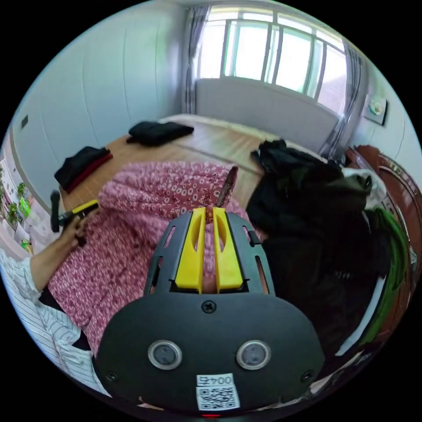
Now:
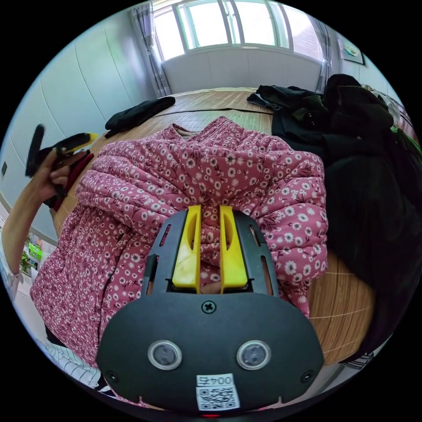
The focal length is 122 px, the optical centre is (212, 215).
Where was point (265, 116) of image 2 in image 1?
[255, 177]
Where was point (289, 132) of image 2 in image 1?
[261, 200]
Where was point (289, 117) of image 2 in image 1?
[272, 184]
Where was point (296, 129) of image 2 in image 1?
[270, 198]
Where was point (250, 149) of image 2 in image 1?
hidden
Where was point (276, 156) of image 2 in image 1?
hidden
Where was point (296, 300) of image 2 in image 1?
hidden
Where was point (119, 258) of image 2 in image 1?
[135, 258]
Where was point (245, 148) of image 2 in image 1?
hidden
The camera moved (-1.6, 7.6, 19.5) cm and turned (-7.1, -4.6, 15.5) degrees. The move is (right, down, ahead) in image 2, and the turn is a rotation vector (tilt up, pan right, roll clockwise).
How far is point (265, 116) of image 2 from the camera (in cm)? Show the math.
In image 1: (255, 177)
Lens distortion: too large to triangulate
Estimated depth ≈ 40.8 cm
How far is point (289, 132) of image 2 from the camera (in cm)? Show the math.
In image 1: (261, 200)
Lens distortion: too large to triangulate
Estimated depth ≈ 29.3 cm
